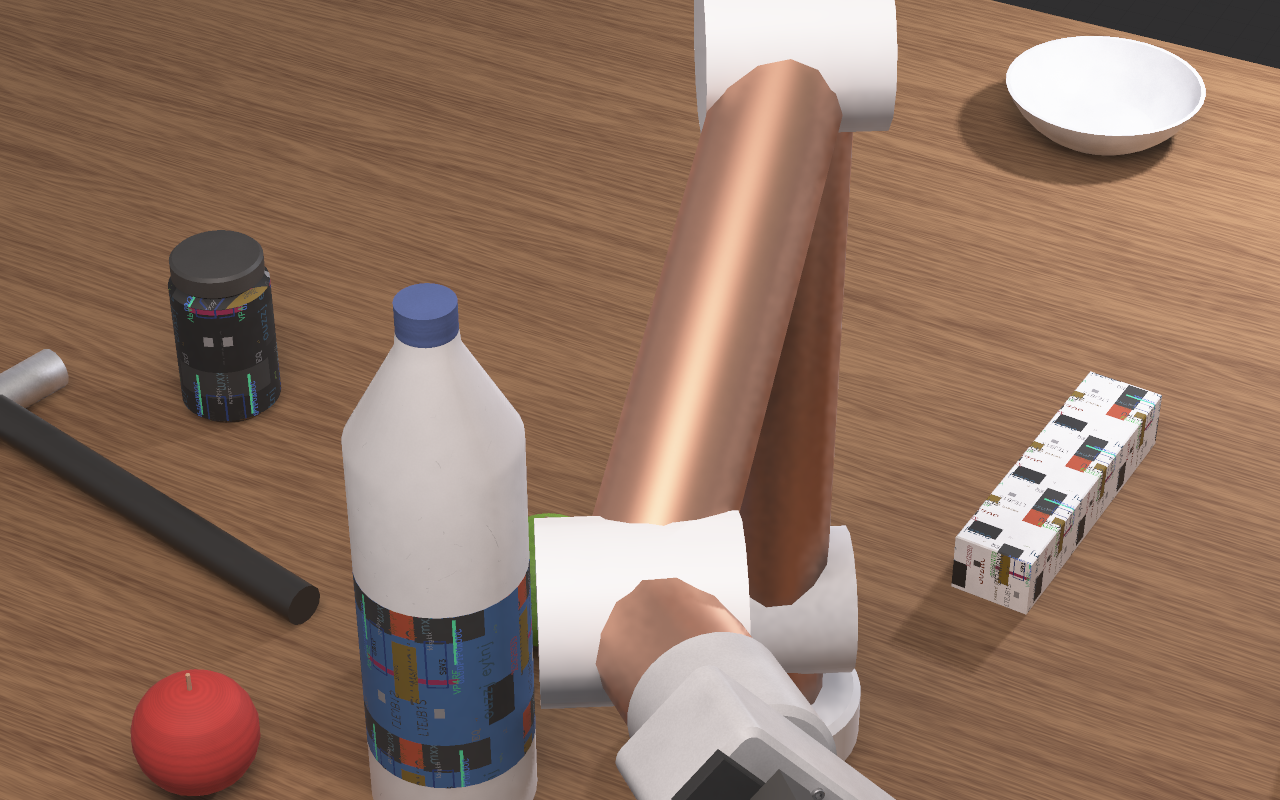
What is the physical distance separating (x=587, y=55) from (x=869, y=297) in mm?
378

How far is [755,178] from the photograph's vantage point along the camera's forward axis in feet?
3.727

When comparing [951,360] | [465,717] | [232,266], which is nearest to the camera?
[465,717]

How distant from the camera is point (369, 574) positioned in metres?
1.305

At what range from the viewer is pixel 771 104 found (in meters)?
1.152

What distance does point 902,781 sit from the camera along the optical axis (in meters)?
1.431

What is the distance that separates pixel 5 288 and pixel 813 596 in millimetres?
693

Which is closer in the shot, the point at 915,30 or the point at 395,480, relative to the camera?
the point at 395,480

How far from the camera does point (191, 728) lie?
1.386 metres

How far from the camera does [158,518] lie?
1.575m

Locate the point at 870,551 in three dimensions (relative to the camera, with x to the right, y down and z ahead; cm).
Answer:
(13.5, 8.9, 158.3)

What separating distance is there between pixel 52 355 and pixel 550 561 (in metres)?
0.733

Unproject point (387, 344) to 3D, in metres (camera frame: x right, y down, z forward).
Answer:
(-0.164, -0.036, 1.752)

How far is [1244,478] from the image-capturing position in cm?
163.8

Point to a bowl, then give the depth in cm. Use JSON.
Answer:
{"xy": [1104, 93], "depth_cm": 199.3}

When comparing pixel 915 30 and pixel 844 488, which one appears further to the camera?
pixel 915 30

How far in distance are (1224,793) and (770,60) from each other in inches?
20.02

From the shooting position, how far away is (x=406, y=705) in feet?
4.406

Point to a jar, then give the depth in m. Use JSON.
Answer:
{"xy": [224, 326], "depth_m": 1.634}
